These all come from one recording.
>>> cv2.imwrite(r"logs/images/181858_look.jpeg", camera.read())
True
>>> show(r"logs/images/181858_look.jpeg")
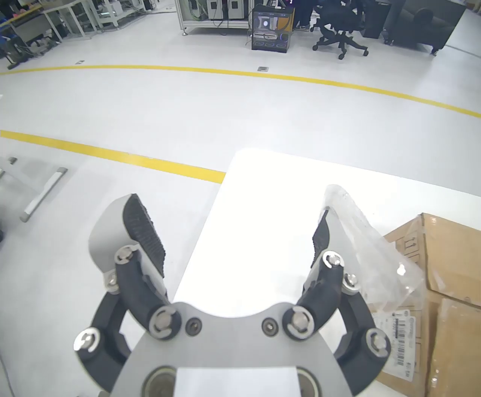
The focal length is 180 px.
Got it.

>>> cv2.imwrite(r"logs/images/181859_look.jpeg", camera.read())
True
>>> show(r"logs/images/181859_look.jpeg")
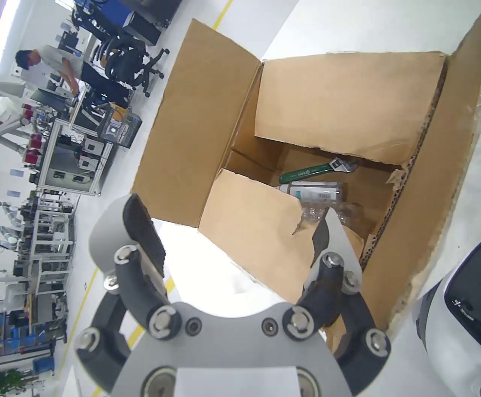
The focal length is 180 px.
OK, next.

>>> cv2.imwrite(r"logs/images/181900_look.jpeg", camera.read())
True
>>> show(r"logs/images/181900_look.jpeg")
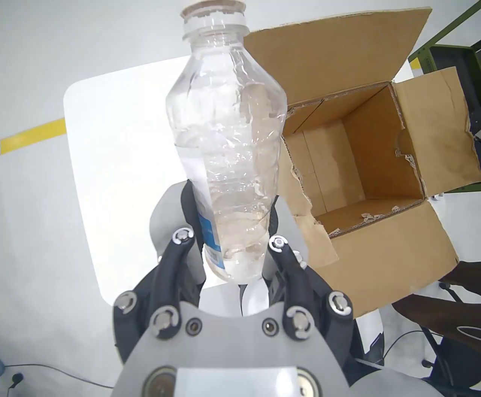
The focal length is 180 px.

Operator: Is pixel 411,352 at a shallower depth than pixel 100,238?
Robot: No
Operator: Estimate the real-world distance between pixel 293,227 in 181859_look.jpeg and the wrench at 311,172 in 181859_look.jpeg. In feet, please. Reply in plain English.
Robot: Roughly 0.6 feet.
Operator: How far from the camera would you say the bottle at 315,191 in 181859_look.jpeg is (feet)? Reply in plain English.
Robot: About 1.0 feet.
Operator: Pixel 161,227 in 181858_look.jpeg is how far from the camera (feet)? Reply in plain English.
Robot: About 3.6 feet from the camera.
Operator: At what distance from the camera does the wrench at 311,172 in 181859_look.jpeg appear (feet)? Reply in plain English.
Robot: I'd estimate 1.1 feet.
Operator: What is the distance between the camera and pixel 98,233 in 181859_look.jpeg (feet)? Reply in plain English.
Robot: The depth is 0.3 feet.
